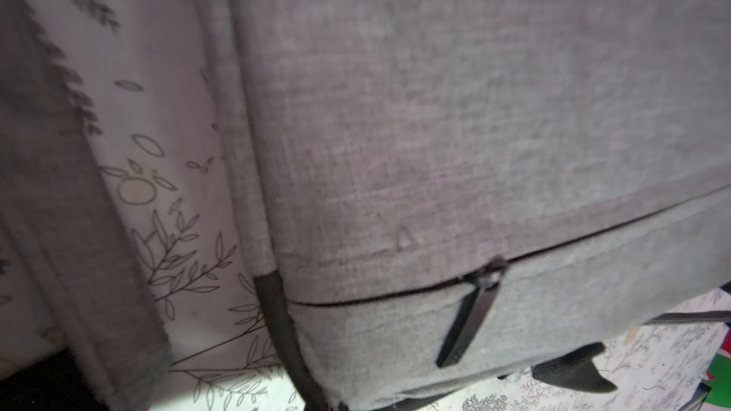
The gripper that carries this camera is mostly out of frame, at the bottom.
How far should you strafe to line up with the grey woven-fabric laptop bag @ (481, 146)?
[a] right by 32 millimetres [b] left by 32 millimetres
a
